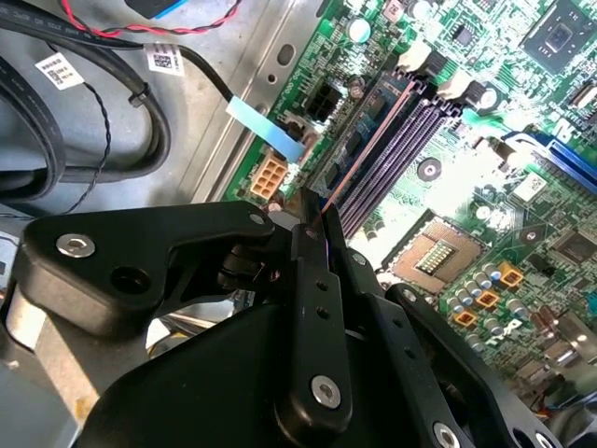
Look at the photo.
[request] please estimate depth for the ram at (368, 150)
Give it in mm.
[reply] roughly 167 mm
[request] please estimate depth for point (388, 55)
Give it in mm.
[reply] roughly 153 mm
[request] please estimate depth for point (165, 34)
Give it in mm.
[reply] roughly 149 mm
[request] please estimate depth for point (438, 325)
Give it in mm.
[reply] roughly 106 mm
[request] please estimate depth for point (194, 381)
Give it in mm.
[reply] roughly 62 mm
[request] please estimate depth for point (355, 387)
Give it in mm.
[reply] roughly 75 mm
